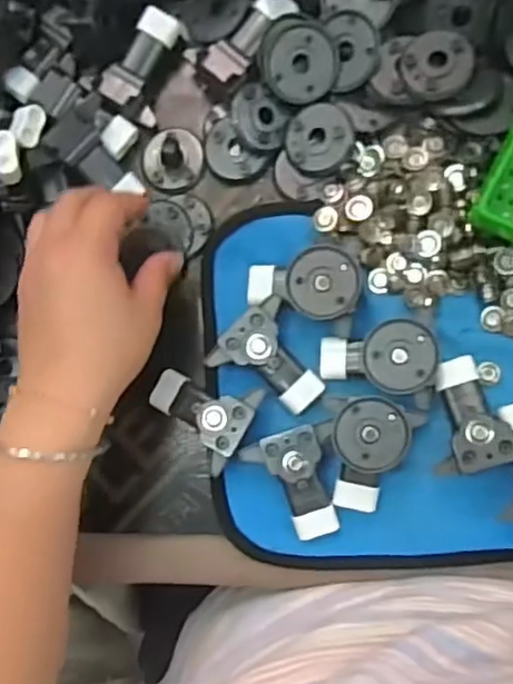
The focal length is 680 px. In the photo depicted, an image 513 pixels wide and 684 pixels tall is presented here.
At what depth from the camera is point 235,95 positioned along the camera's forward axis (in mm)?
429

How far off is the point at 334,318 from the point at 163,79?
194 mm

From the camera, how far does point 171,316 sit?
1.412 feet

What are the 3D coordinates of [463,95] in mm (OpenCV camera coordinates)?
(117, -138, 413)

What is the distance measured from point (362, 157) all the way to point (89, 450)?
24.3 cm

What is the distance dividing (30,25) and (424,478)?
37.3cm

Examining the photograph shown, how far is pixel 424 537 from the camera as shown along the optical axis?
390 mm

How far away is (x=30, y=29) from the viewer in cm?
44.9

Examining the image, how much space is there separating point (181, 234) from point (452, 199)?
162mm

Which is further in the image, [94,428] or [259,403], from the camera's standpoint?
[259,403]

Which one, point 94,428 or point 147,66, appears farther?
point 147,66

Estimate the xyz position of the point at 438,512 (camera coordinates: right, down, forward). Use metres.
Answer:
(0.105, 0.099, 0.392)

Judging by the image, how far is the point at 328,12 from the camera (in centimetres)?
43.3

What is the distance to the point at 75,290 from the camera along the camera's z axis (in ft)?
1.090

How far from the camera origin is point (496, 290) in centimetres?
40.9

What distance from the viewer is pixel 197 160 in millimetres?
449

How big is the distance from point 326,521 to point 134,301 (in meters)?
0.170

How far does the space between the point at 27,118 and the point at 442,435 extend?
1.015ft

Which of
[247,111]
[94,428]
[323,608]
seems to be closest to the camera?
[94,428]

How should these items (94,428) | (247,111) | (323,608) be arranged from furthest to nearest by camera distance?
(247,111) → (323,608) → (94,428)

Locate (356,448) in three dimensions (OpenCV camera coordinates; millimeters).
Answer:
(56, 61, 386)

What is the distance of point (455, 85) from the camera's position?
409mm

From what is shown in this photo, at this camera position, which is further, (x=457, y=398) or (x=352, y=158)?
(x=352, y=158)
